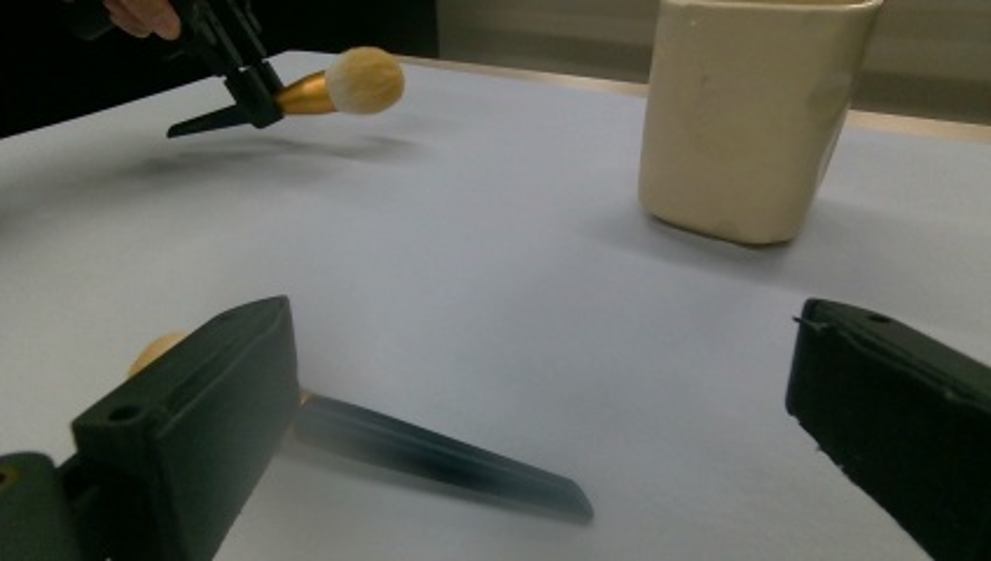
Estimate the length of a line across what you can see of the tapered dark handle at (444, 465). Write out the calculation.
True span: about 1.3 cm
Opposite edges: (440, 480), (453, 440)
Span in pixels = sqrt((453 - 440)^2 + (480 - 440)^2) = 42 px
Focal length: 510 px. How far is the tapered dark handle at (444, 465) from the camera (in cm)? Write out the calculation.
Distance = focal length * true span / span in pixels = 510 * 1.3 / 42 = 15.8 cm
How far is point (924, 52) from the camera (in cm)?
114.9
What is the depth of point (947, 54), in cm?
113.2
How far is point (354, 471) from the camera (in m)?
0.169
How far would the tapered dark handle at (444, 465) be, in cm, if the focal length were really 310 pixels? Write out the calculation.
Distance = focal length * true span / span in pixels = 310 * 1.3 / 42 = 9.6 cm
